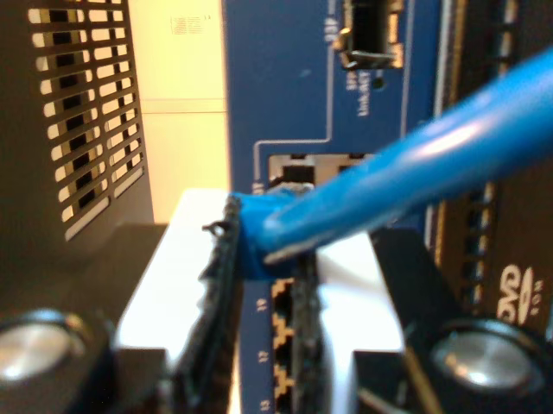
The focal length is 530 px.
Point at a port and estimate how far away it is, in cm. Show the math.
Position in the image: (367, 43)
Opposite edges: (339, 34), (397, 34)
Size in pixels = 397 - 339 = 58 px
Physical size ≈ 1.2 cm
Depth = focal length · physical size / size in pixels = 530 · 1.2 / 58 = 11.0 cm
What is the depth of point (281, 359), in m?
0.13
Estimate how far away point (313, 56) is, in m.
0.11
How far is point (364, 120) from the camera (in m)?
0.11
